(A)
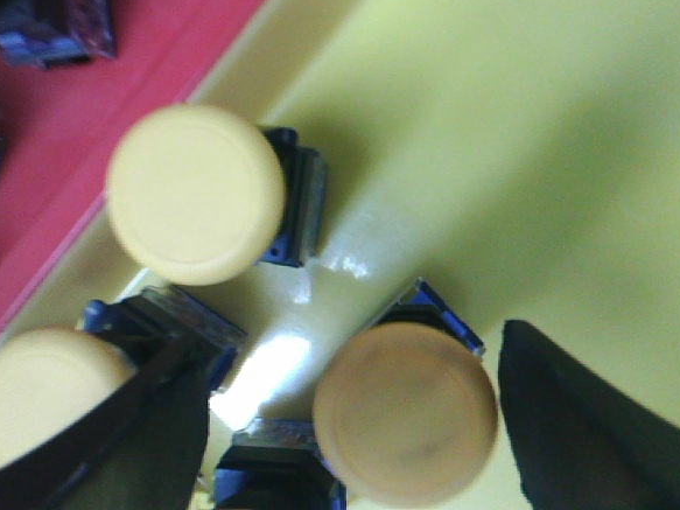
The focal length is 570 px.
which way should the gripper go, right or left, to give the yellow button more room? right
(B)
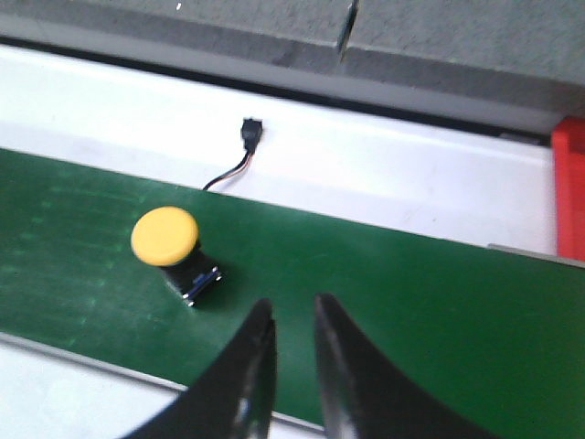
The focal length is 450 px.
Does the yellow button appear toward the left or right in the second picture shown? left
